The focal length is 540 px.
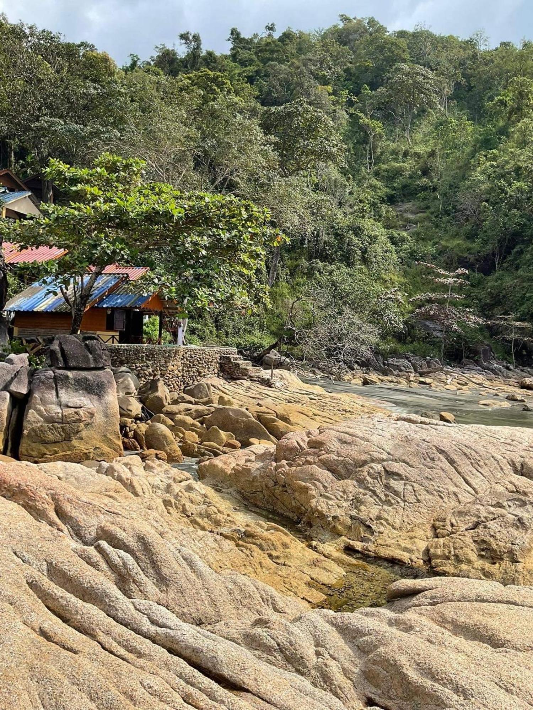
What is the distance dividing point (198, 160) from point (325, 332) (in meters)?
13.2

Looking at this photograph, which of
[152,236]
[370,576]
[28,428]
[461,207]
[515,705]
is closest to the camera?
[515,705]

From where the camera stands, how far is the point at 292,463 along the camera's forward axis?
29.6ft

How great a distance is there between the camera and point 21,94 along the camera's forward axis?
101 ft

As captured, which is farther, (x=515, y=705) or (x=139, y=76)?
(x=139, y=76)

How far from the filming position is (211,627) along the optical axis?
4430 millimetres

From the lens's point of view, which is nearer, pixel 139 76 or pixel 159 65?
pixel 139 76

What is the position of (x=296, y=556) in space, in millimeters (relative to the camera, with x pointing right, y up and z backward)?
(386, -2596, -6906)

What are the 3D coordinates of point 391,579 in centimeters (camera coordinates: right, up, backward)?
(153, -276, -659)

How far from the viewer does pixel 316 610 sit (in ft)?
16.0

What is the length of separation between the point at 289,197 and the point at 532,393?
16.3 m

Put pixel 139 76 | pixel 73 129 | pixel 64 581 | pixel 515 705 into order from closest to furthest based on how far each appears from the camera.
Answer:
pixel 515 705 < pixel 64 581 < pixel 73 129 < pixel 139 76

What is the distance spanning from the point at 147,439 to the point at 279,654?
8.10 m

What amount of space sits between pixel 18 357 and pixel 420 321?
29182 millimetres

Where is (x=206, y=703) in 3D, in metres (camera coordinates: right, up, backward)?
(-0.35, -2.07, -3.19)

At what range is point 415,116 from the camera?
60.4 metres

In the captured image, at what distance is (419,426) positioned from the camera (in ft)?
34.0

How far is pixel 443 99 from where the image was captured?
62562mm

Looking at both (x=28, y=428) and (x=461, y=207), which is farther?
(x=461, y=207)

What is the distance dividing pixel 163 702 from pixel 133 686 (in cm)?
21

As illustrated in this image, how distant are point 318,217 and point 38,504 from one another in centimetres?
3361

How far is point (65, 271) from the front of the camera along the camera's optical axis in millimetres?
13828

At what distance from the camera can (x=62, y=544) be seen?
4770 mm
